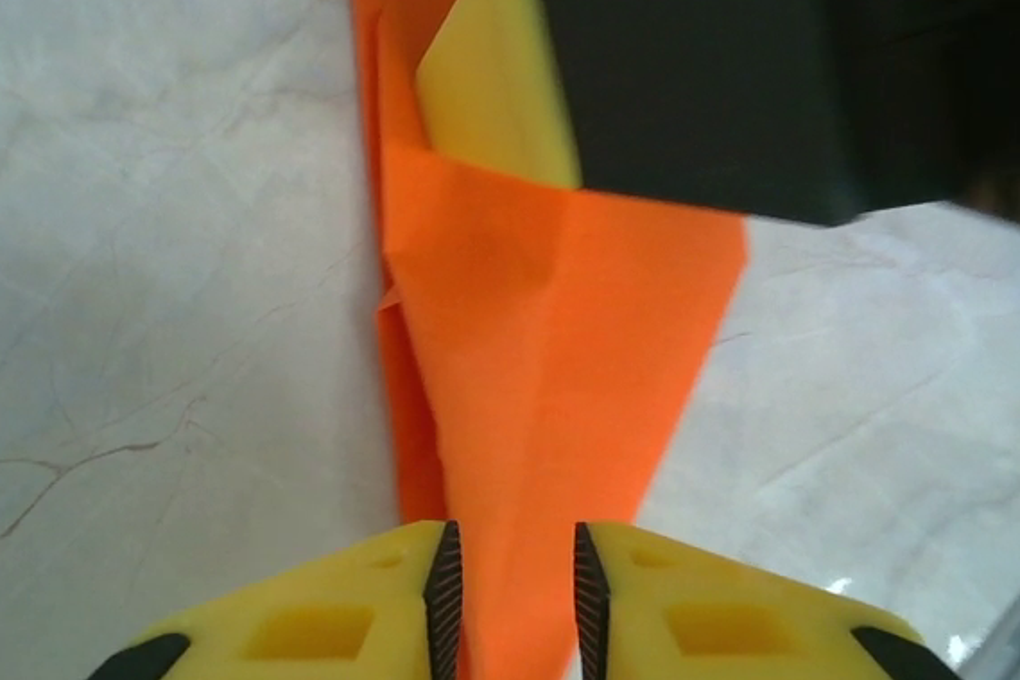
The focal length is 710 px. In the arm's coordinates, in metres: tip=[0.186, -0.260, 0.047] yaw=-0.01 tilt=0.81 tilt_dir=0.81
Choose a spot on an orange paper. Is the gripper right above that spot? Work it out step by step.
Orange paper: pixel (547, 316)
Where the gripper would land: (402, 514)
Gap right in the image ≈ 0.031 m
Gap up in the image ≈ 0.035 m
Image right, in the arm's axes = (cos(yaw), sin(yaw)) = (cos(-0.01), sin(-0.01)) = (1.000, -0.010)
Image up, in the arm's axes = (-sin(yaw), cos(yaw)) = (0.010, 1.000)
Move = gap right × image right + gap up × image up = 0.031 × (1.000, -0.010) + 0.035 × (0.010, 1.000) = (0.031, 0.035) m
Goal = tip + move = (0.186, -0.260) + (0.031, 0.035) = (0.217, -0.225) m
Distance to move = √(0.031² + 0.035²) = 0.047 m
Lined up (within 0.02 m)? 0.047 ≥ 0.02, so no
